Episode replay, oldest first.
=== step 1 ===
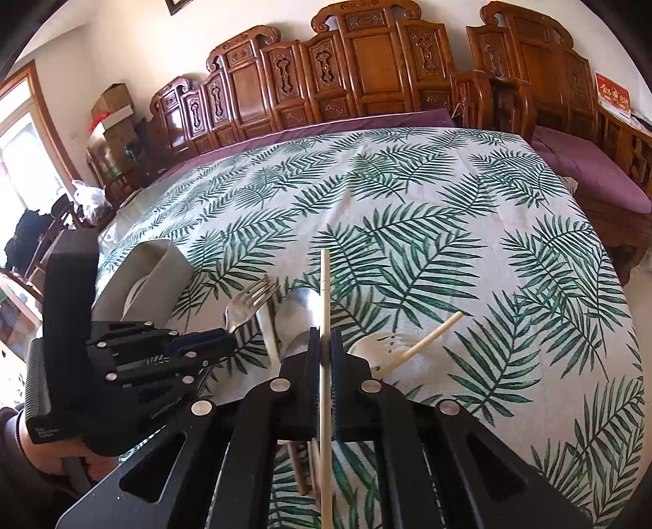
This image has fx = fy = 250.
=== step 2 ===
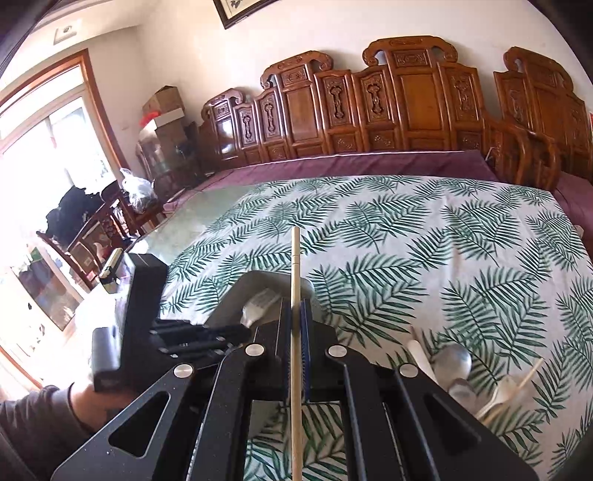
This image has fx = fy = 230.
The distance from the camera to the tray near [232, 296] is three hundred ten millimetres.
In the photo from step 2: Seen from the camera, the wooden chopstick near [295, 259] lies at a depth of one hundred forty millimetres.
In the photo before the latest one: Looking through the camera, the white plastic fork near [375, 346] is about one hundred sixty-seven millimetres away.
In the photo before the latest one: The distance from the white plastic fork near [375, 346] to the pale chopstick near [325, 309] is fifty-nine millimetres.
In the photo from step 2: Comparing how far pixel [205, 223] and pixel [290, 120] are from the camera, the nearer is pixel [205, 223].
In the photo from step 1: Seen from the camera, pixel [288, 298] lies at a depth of two hundred twenty-nine millimetres.
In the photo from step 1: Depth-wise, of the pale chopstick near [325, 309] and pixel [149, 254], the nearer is the pale chopstick near [325, 309].
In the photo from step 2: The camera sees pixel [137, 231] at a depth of one thousand three hundred thirty-three millimetres.
